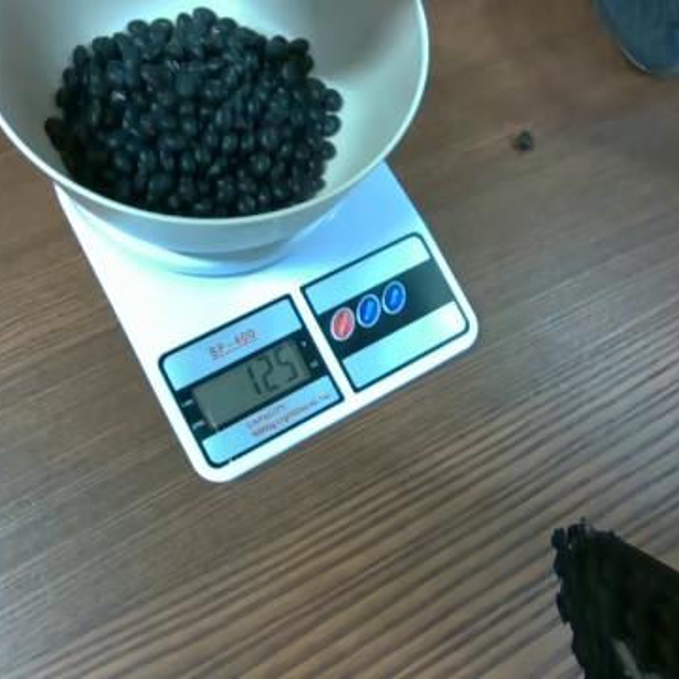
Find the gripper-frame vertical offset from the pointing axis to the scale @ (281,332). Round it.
Down by 5 centimeters
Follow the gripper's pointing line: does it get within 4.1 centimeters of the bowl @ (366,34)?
No
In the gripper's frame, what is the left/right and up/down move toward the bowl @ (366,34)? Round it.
Right by 3 centimeters and up by 8 centimeters
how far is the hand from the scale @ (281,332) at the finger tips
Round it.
19 centimeters
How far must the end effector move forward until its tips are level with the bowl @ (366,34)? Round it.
23 centimeters
